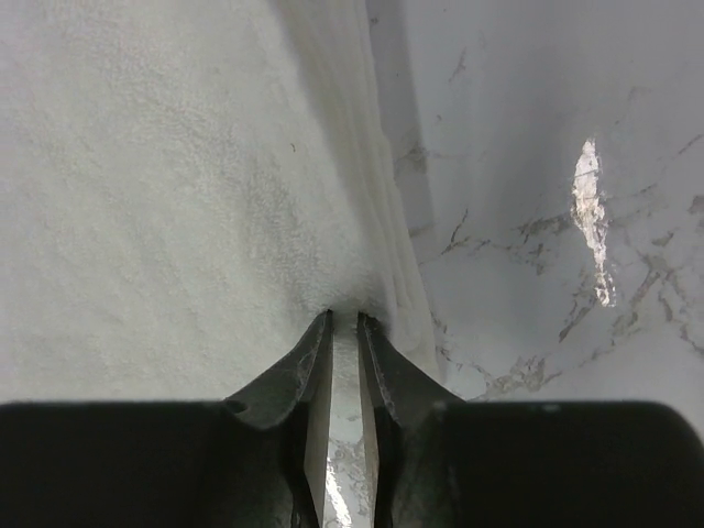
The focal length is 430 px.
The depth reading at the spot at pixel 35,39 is 15.2 cm.
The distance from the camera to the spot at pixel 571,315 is 13.5 cm.
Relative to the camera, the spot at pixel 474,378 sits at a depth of 15.7 cm.
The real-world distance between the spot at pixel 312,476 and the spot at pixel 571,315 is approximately 9.6 cm.
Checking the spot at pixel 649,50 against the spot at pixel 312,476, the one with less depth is the spot at pixel 312,476.
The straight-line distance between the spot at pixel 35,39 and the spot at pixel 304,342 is 14.7 cm.
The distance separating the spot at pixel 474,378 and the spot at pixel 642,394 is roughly 5.2 cm.
